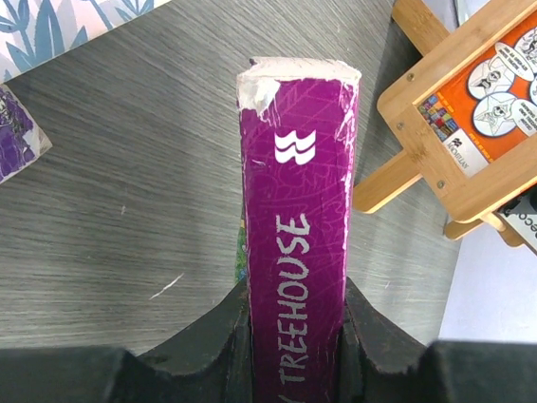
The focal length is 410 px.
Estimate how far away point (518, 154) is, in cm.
32.4
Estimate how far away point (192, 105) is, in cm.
23.3
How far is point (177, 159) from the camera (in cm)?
23.2
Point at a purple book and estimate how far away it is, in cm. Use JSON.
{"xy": [297, 93], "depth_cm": 7.5}
